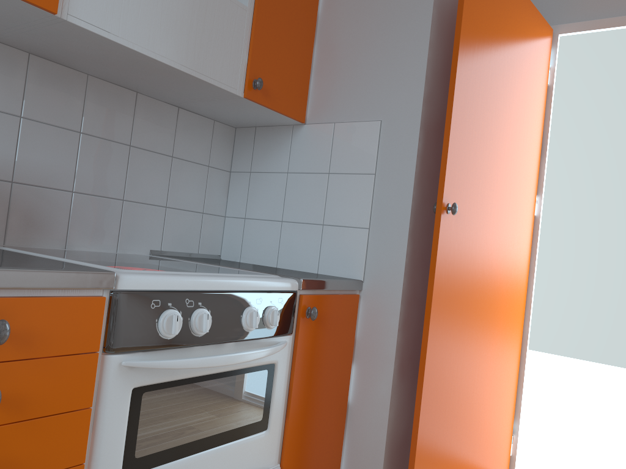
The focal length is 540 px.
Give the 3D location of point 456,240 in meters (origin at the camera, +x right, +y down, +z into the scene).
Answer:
(0.53, 0.04, 1.78)

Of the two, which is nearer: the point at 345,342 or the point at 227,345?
the point at 227,345

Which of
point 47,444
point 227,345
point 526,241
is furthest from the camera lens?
point 526,241

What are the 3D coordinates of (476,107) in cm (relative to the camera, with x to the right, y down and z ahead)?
(61, -41, 183)

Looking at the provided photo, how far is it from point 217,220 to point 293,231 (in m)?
0.36

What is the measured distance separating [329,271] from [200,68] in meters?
0.81

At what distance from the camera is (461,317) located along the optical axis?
1.84 meters

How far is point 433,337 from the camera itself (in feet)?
5.56

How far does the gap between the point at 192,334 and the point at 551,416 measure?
8221mm

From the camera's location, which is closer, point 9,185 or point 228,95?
point 9,185

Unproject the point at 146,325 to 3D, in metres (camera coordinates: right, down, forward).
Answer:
(-0.30, 0.20, 1.10)

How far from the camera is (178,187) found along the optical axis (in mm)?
2019

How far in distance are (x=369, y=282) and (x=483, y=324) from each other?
20.1 inches

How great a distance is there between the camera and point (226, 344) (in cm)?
131

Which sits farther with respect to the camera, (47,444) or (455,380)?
(455,380)

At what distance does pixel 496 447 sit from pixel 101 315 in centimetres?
179

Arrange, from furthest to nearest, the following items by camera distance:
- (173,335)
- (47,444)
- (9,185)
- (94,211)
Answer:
(94,211)
(9,185)
(173,335)
(47,444)

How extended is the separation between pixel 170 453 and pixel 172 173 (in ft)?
3.53

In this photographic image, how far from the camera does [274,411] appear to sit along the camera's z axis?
148 centimetres

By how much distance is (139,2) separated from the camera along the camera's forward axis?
4.64ft

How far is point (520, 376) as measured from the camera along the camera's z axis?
234 cm

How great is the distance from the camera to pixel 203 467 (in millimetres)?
1271

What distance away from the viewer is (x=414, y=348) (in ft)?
6.11
